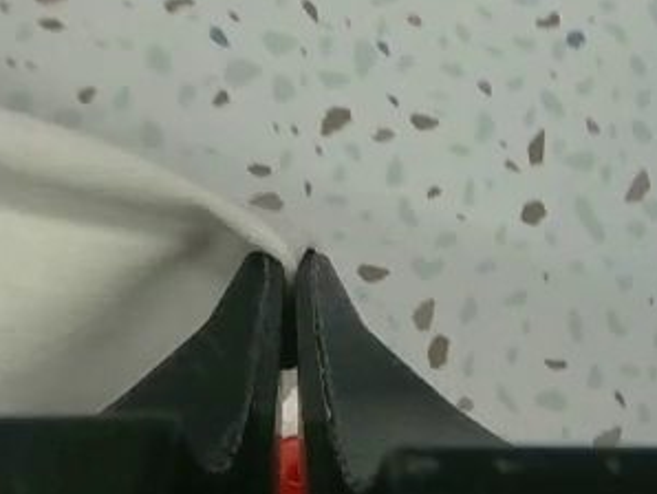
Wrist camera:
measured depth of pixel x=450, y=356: 0.532 m.
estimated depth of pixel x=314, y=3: 0.568 m.
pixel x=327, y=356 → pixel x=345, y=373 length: 0.005 m.
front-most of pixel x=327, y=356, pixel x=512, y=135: Pixel x=327, y=356.
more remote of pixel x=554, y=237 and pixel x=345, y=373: Pixel x=554, y=237.
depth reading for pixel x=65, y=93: 0.518 m.
